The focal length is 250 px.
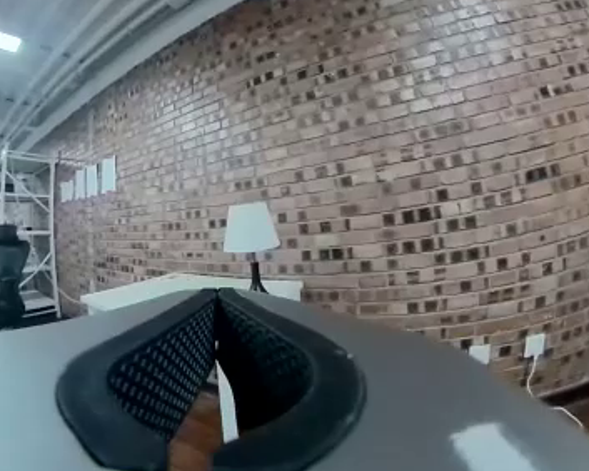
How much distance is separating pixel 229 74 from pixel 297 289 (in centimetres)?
119.8

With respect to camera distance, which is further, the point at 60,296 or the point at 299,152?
the point at 60,296

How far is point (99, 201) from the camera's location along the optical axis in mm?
1705

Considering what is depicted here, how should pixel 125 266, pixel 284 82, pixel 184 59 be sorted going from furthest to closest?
1. pixel 125 266
2. pixel 184 59
3. pixel 284 82

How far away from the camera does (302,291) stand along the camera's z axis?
122.1 centimetres

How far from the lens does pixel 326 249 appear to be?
116.7 centimetres

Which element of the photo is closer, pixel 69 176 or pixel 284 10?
pixel 284 10

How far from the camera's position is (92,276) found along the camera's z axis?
1816 mm

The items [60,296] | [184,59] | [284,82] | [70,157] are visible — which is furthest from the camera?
[60,296]

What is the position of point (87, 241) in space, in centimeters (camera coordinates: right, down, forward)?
(-182.7, 15.7, 181.1)

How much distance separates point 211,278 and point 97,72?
7.751 ft

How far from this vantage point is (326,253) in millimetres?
1170

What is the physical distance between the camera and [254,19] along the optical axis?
1.11 m

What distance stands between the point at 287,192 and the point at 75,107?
2646 mm

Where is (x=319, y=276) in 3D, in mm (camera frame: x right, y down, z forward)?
(113, 183, 1190)

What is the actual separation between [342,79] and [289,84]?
0.867ft

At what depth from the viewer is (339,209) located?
1.13 m

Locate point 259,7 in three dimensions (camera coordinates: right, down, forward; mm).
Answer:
(-118, -1313, 1093)

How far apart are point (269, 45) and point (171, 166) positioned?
3.109 ft

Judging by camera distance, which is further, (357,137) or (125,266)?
(125,266)

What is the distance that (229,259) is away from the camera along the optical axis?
1330 mm

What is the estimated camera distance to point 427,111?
966 mm

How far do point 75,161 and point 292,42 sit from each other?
92.88 inches
